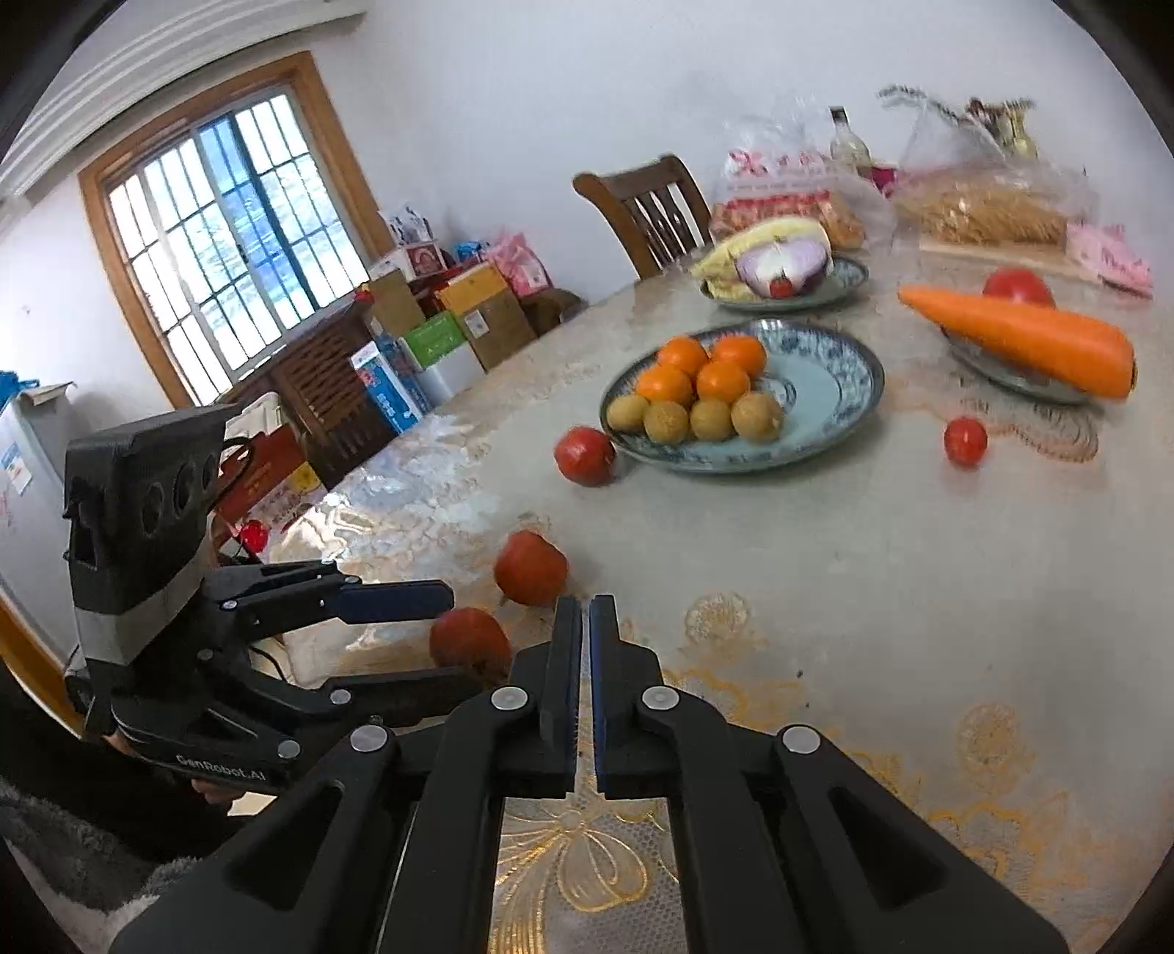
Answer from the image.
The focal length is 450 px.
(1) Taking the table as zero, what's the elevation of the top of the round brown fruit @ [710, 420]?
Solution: 0.026 meters
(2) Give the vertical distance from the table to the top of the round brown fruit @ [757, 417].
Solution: 0.029 meters
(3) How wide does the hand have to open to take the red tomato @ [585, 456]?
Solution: 0.032 meters
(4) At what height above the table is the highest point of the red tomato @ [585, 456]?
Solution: 0.030 meters
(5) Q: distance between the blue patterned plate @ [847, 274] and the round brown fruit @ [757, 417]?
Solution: 0.295 meters
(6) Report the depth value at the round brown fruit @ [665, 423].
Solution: 0.232 meters
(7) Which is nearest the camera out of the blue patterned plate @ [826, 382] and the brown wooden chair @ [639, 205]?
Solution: the blue patterned plate
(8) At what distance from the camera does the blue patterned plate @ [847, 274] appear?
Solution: 0.359 meters
